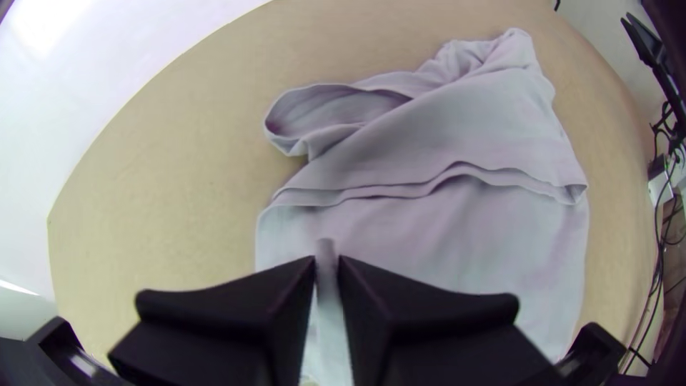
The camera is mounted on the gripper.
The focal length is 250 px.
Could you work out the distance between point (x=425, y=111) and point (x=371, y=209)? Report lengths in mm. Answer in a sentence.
In the real scene, point (x=425, y=111) and point (x=371, y=209) are separated by 80 millimetres, point to point.
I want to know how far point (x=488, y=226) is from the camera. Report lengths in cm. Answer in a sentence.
From the lens, point (x=488, y=226) is about 13.4 centimetres away.
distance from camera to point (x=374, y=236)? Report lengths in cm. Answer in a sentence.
From where the picture was taken, point (x=374, y=236) is about 14.9 centimetres away.
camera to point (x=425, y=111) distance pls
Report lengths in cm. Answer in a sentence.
In camera coordinates, point (x=425, y=111) has a depth of 15.9 centimetres.
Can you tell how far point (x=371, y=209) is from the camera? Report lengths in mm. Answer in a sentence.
In this image, the depth of point (x=371, y=209) is roughly 157 millimetres.
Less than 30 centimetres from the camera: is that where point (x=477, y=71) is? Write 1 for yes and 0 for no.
1
